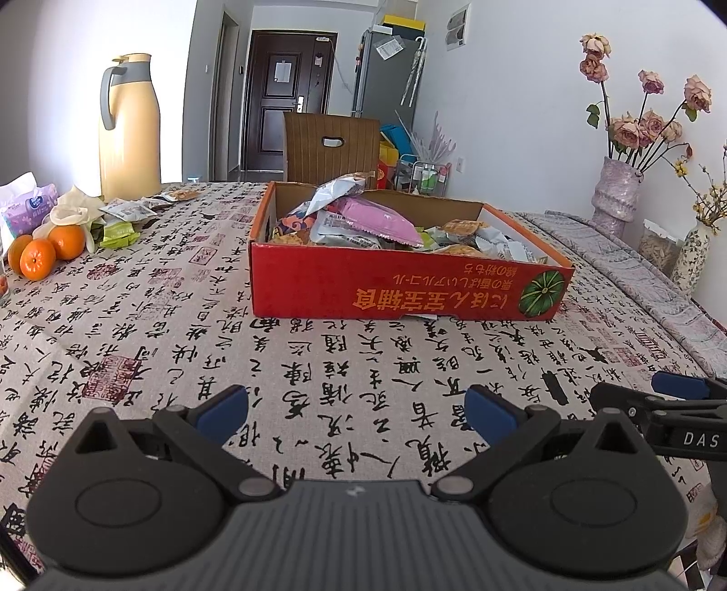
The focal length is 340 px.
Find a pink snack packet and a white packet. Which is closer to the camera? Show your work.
Pink snack packet: at (367, 216), depth ~ 28.2 cm
White packet: at (125, 210), depth ~ 39.3 cm
Depths: 28.2 < 39.3
Closer to the camera: pink snack packet
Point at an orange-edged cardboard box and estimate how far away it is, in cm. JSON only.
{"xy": [296, 282], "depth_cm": 26.7}
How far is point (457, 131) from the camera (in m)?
1.91
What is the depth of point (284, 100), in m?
3.94
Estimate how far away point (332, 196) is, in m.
0.30
